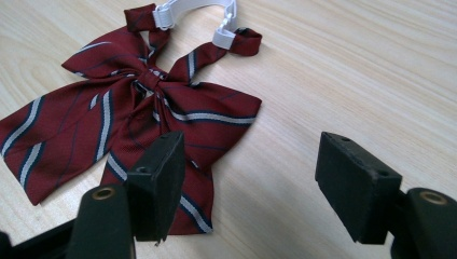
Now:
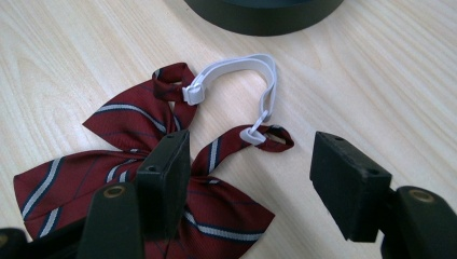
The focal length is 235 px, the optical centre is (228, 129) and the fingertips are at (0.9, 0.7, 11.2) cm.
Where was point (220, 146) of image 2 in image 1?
[196, 57]
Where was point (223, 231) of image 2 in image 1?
[213, 114]
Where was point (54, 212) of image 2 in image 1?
[36, 147]
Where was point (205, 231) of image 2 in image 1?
[194, 118]
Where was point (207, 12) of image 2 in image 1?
out of view
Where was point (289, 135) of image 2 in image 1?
[255, 32]
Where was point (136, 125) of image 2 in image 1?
[114, 53]
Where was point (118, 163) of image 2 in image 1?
[100, 91]
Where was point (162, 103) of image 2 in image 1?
[136, 39]
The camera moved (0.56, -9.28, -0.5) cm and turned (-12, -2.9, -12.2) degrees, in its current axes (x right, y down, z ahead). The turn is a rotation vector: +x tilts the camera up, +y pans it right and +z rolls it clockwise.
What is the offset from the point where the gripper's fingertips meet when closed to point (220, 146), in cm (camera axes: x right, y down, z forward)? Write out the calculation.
Match in image 1: (196, 57)
Lens distortion: small
Without the rotation = (196, 57) rotated by (12, 2.9, 12.2) degrees = (228, -5)
Disparity in y = -5 - 146 = -151 px
Pixels from centre = -5 - 129 = -134 px
Depth = (focal length · move down - pixels from centre · move ahead) / disparity = (235 · (-9.28) - (-134) · (-0.5)) / (-151) = (-2180.8 - 67) / (-151) = -2247.8 / (-151) = 14.9 cm
Right of the camera = (x - centre x) · depth / focal length = (220 - 228) · 14.9 / 235 = -0.5 cm
Down from the camera = (y - centre y) · depth / focal length = (146 - 129) · 14.9 / 235 = 1.1 cm
From the fingertips = (right, down, depth) - fingertips = (-0.5, 1.1, 14.9) - (0.9, 0.7, 11.2) = (-1.4, 0.4, 3.7) cm
Would the fingertips close on that exact spot? no
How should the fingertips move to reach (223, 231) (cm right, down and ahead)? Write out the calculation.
Match in image 1: (213, 114)
Lens distortion: small
Without the rotation = (213, 114) rotated by (12, 2.9, 12.2) degrees = (234, 62)
Disparity in y = 62 - 231 = -169 px
Pixels from centre = 62 - 129 = -67 px
Depth = (focal length · move down - pixels from centre · move ahead) / disparity = (235 · (-9.28) - (-67) · (-0.5)) / (-169) = (-2180.8 - 33.5) / (-169) = -2214.3 / (-169) = 13.1 cm
Right of the camera = (x - centre x) · depth / focal length = (223 - 228) · 13.1 / 235 = -0.3 cm
Down from the camera = (y - centre y) · depth / focal length = (231 - 129) · 13.1 / 235 = 5.7 cm
From the fingertips = (right, down, depth) - fingertips = (-0.3, 5.7, 13.1) - (0.9, 0.7, 11.2) = (-1.2, 5.0, 1.9) cm
Would the fingertips close on that exact spot? no
